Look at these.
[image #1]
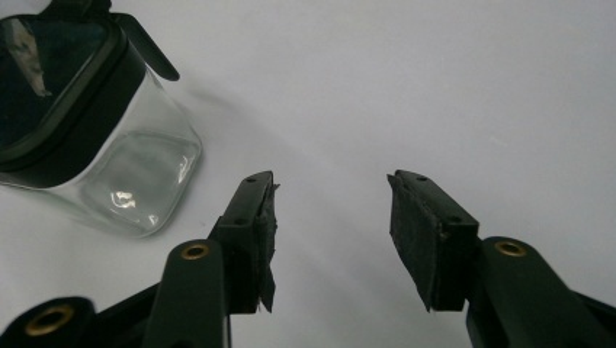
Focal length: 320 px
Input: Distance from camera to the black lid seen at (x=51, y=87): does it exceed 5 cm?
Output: Yes
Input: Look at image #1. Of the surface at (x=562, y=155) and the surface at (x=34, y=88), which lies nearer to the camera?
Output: The surface at (x=34, y=88)
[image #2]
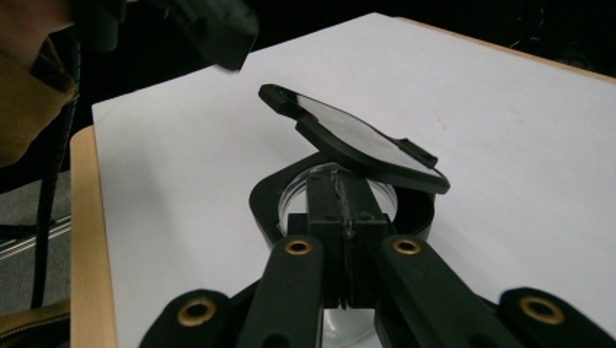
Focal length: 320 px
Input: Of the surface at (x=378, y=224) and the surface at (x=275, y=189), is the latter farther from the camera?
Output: Yes
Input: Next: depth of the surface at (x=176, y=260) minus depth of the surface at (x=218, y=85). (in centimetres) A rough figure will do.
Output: Around -20 cm
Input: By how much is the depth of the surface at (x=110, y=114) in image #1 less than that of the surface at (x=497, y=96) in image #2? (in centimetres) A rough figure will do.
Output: 21 cm
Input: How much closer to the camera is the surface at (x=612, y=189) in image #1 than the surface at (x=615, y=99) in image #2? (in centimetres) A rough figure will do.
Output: 16 cm
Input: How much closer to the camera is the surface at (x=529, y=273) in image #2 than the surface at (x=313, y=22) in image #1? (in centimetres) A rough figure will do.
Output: 5 cm
